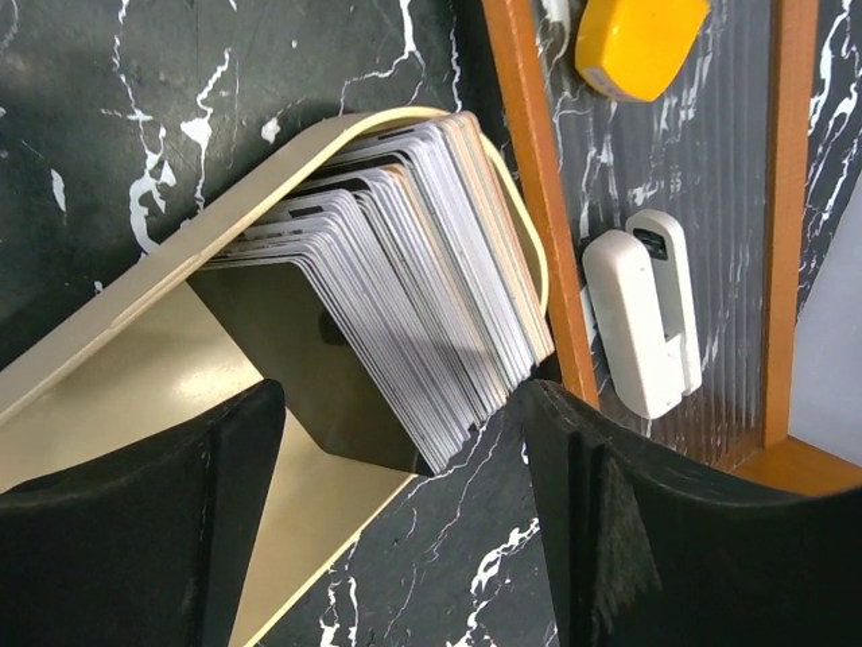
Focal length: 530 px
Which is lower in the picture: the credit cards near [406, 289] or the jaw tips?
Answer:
the jaw tips
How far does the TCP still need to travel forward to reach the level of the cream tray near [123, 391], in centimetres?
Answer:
0.6cm
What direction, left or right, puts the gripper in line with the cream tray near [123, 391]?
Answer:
left
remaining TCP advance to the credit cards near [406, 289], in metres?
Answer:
0.015m
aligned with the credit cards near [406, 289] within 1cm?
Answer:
nope
